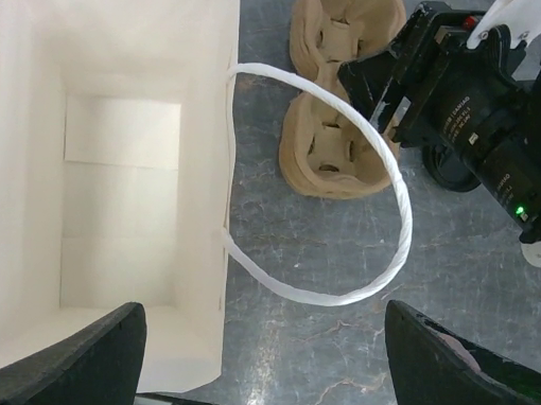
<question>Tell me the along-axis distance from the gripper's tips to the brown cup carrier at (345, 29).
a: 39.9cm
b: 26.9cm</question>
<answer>a</answer>
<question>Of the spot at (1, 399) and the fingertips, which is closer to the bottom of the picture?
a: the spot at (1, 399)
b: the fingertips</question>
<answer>a</answer>
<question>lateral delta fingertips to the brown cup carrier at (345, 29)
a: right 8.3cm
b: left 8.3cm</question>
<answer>a</answer>
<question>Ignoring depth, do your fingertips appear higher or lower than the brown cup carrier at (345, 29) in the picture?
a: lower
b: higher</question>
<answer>a</answer>
